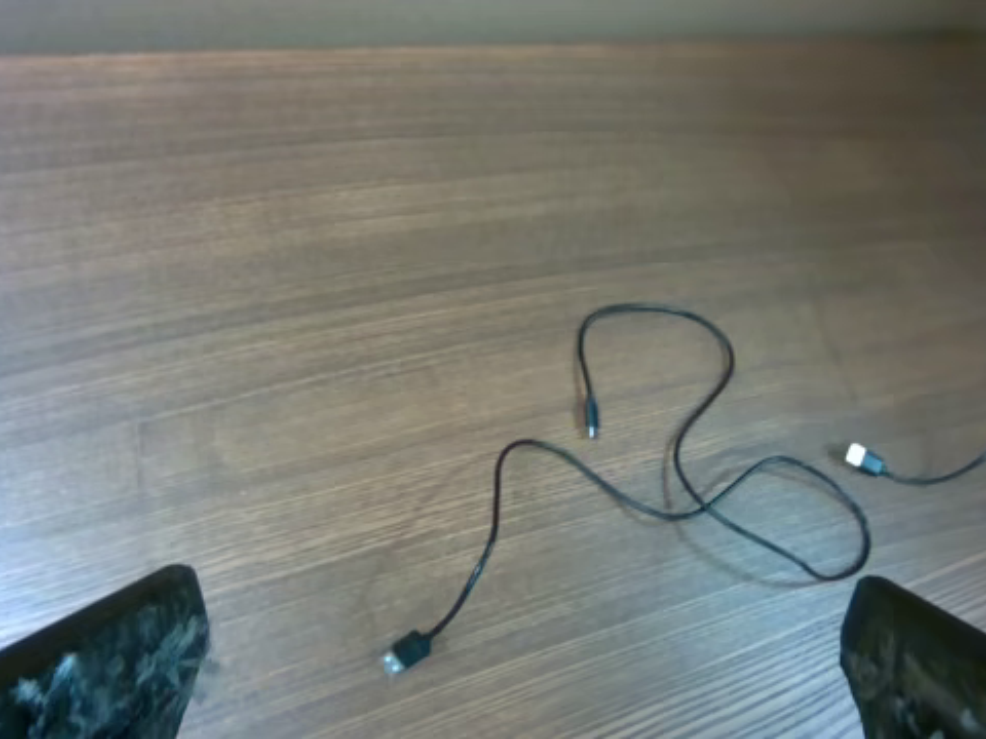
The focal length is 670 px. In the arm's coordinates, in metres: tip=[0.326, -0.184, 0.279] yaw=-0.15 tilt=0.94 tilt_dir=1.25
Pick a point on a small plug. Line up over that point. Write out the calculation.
Small plug: at (411, 649)
Going straight down, the gripper lands at: (401, 678)
Gap right in the picture: about 0.003 m
Gap up in the picture: about 0.014 m
Picture right, in the arm's axes = (cos(yaw), sin(yaw)) = (cos(-0.15), sin(-0.15)) = (0.989, -0.149)
Picture up, in the arm's axes = (-sin(yaw), cos(yaw)) = (0.149, 0.989)
Move = gap right * picture right + gap up * picture up = 0.003 * (0.989, -0.149) + 0.014 * (0.149, 0.989) = (0.005, 0.013) m
Target = tip + move = (0.326, -0.184) + (0.005, 0.013) = (0.331, -0.171) m
Length of the move = sqrt(0.005^2 + 0.013^2) = 0.014 m
Lined up before moving (within 0.02 m)? 0.014 < 0.02, so yes
